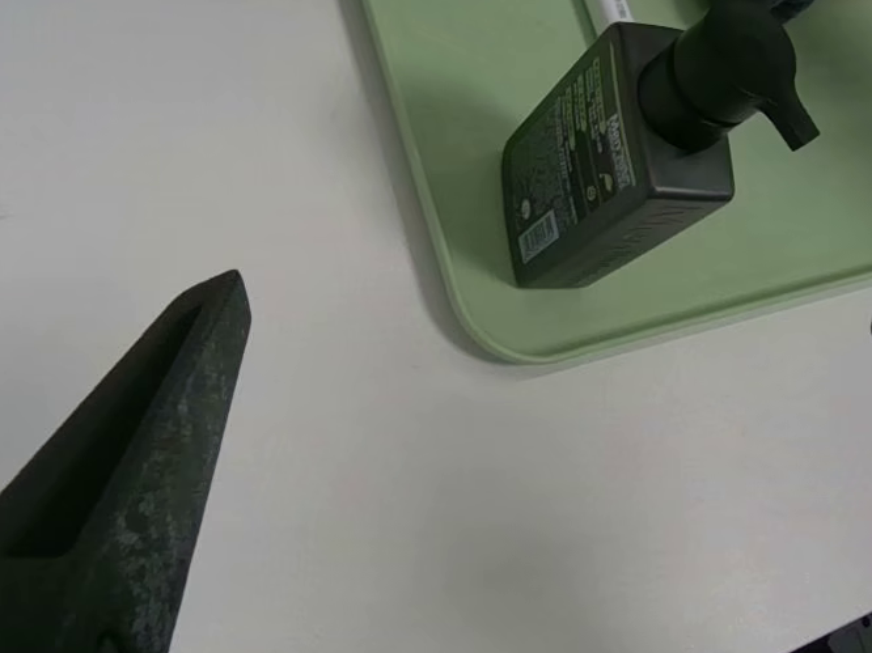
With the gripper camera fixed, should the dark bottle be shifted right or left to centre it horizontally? left
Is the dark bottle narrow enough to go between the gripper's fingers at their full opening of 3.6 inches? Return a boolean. true
